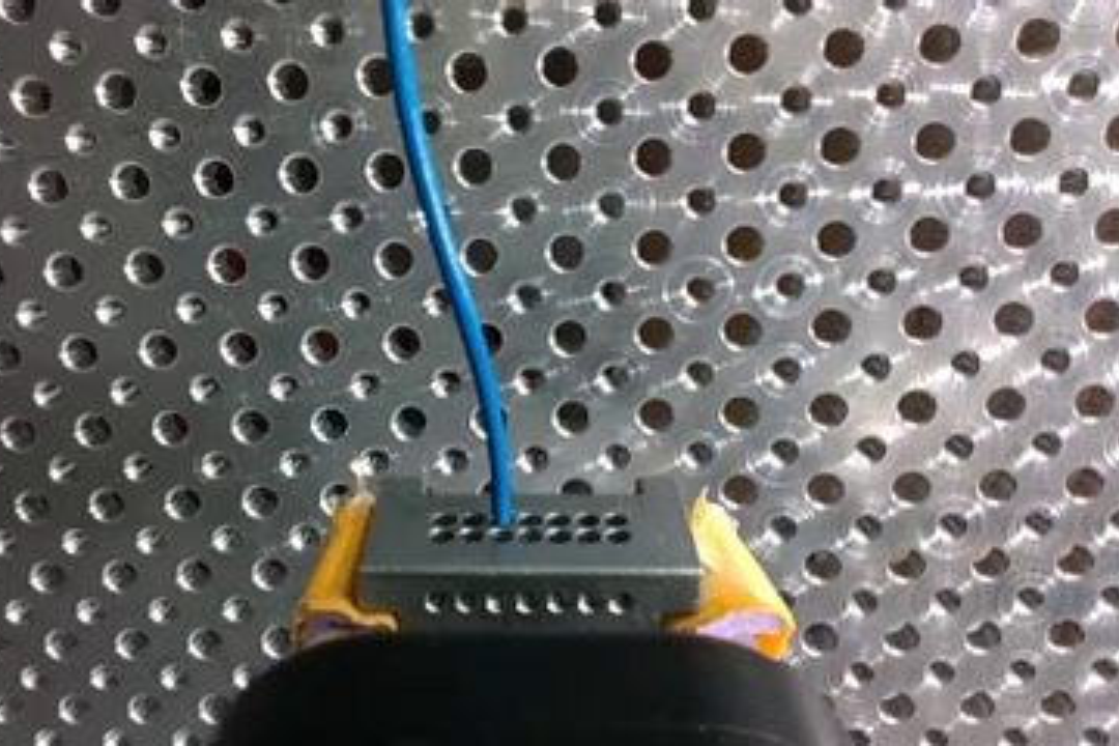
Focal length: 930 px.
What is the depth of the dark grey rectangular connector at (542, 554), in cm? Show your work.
True size ~ 3.9 cm
Endpoints: (365, 554), (694, 554)
Size in pixels = 694 - 365 = 329 px
Depth = focal length * true size / size in pixels = 930 * 3.9 / 329 = 11.0 cm
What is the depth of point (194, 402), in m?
0.232
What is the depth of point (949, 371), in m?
0.217
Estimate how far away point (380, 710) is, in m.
0.076
